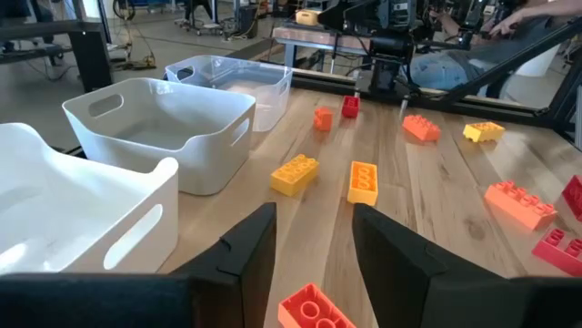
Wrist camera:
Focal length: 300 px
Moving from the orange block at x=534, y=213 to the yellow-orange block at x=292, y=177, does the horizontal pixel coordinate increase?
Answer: no
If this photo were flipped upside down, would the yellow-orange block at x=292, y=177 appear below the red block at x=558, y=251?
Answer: yes
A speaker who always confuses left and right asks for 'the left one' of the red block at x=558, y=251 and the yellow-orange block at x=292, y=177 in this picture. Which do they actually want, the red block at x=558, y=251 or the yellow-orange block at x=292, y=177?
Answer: the red block
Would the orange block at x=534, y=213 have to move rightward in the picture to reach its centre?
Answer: no
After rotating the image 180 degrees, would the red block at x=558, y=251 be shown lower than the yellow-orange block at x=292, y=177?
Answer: no
